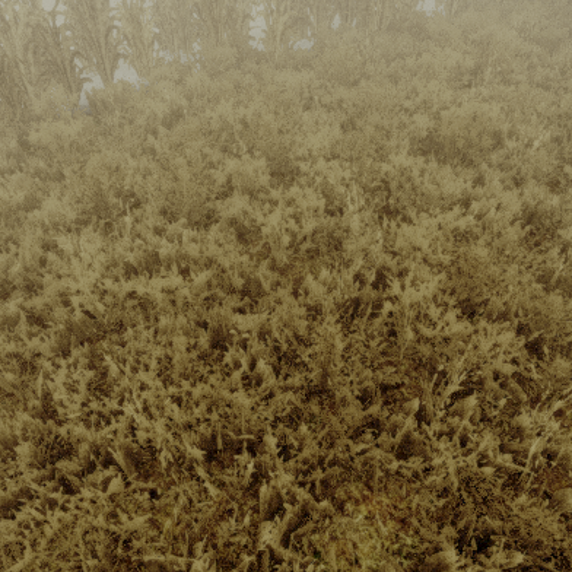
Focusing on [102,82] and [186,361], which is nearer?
[186,361]

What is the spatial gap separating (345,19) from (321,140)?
5266 millimetres

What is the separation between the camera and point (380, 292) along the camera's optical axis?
4.04 metres

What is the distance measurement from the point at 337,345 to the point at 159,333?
140 centimetres

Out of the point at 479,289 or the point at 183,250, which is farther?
the point at 183,250

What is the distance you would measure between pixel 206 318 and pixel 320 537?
1.67m

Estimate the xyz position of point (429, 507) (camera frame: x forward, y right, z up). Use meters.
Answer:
(3.10, 0.82, -1.27)

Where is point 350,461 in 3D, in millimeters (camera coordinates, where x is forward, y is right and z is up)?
(3126, 371, -1052)

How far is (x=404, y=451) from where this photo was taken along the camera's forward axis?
11.1 ft

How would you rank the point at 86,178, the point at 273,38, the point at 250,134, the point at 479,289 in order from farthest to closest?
the point at 273,38 > the point at 250,134 > the point at 86,178 > the point at 479,289

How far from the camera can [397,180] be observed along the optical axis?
192 inches

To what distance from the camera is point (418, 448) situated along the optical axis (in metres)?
3.28

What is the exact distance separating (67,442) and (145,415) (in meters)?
0.85

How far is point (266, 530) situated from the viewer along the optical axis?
8.94ft

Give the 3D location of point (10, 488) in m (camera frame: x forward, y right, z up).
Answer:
(2.86, -1.69, -1.22)

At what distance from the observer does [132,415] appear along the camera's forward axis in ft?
10.3

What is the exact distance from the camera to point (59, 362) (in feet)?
10.8

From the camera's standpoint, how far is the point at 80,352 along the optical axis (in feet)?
11.7

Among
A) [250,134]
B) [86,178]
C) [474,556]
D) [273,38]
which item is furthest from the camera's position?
[273,38]

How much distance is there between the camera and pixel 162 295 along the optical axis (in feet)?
11.8

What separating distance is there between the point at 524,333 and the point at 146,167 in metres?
3.97

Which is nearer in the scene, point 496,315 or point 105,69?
point 496,315

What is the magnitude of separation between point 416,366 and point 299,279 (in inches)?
48.4
